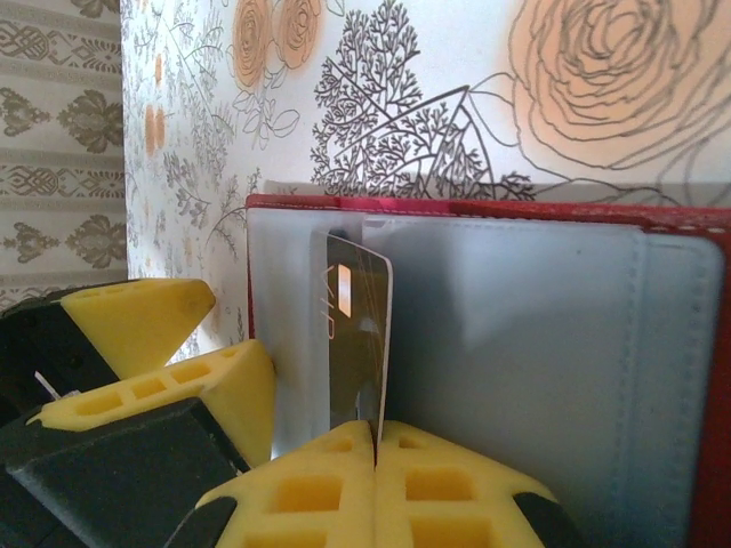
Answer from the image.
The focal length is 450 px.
From where this photo was taken, how far away is the dark credit card at <360, 331>? Tell me briefly.
103mm or so.
50mm — is point <361, 330> closer than that to the camera? Answer yes or no.
No.
Camera-to-red card holder at <480, 209> range? Tell me briefly.
Maybe 83mm.
the depth at point <169, 83>? Tell me briefly.
Looks like 281mm.
Say which is nearer to the lens: point <503, 331> or point <403, 397>. Tell me briefly.
Point <503, 331> is in front.
Depth reading at point <276, 119>? Tell me briefly.
Point <276, 119> sits about 156mm away.
how far away is point <499, 147> from the camera in this shot
Tell me briefly.
Estimated at 81mm.
